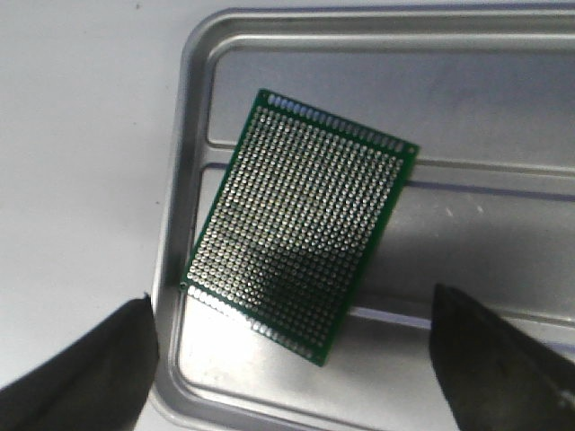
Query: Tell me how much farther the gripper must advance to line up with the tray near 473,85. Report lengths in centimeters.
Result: 5.2cm
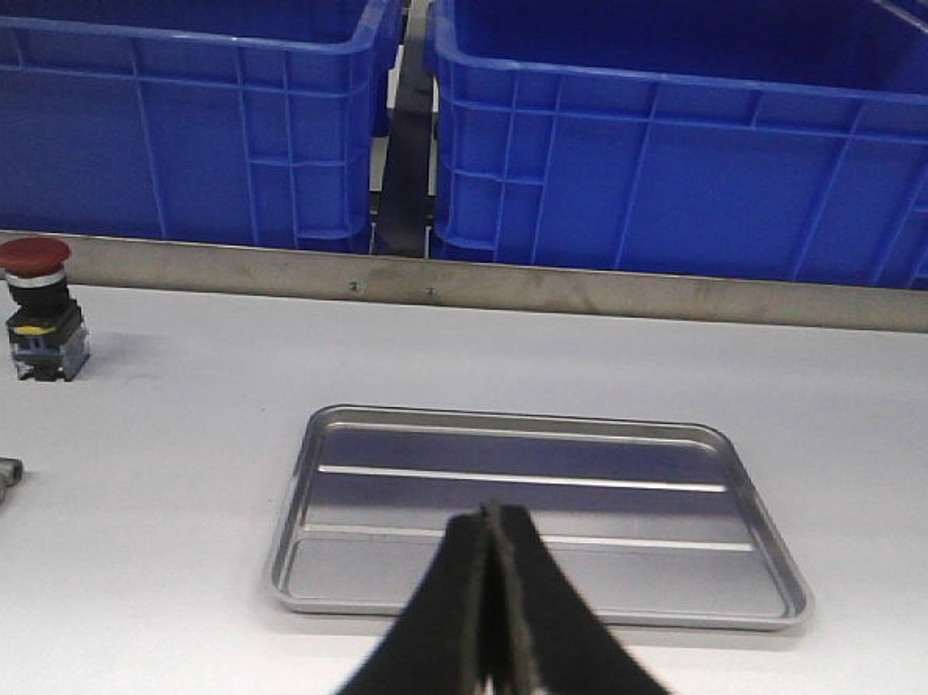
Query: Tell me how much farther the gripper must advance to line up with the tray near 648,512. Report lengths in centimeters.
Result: 24.2cm
